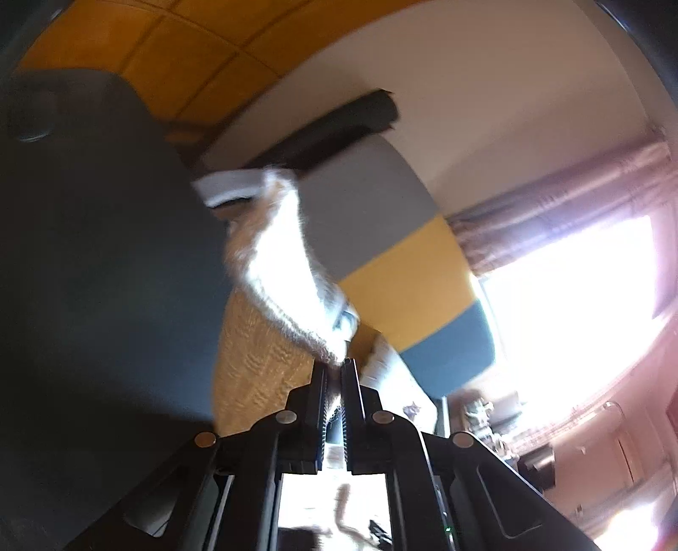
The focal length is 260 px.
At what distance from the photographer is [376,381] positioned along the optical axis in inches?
33.47

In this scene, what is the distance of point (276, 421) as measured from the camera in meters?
0.077

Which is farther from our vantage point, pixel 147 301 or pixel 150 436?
pixel 147 301

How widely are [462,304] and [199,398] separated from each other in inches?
39.41

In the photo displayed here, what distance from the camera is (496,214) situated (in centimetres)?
95.6

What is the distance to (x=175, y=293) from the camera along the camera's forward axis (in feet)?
0.958

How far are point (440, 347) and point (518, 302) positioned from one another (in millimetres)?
676

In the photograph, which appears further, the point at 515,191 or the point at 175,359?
the point at 515,191

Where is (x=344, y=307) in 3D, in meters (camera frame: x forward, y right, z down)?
(0.854, 0.031, 0.039)

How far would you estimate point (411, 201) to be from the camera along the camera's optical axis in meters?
0.892

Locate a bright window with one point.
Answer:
(572, 288)

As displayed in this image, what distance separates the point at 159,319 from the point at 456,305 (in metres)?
1.008

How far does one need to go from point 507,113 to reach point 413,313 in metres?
1.070

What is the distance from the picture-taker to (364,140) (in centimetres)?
85.1

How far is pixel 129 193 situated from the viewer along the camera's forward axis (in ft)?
0.896

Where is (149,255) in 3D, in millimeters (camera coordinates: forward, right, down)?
(277, -244, -52)

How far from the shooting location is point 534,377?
1.421m
